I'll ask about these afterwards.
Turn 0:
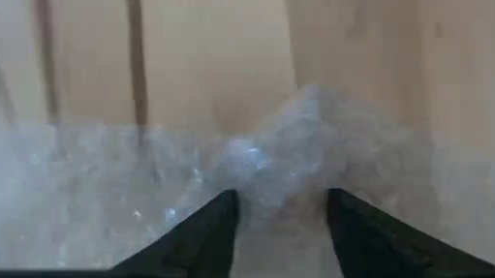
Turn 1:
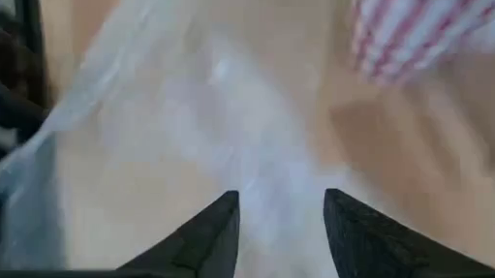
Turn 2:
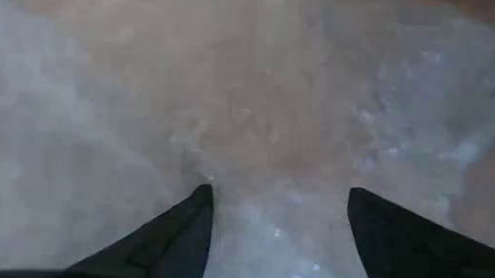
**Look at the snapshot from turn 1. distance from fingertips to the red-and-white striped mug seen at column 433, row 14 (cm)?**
approximately 12.6 cm

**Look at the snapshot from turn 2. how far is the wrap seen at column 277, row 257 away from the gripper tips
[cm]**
approximately 1.8 cm

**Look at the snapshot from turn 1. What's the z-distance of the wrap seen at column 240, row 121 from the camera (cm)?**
approximately 21.5 cm

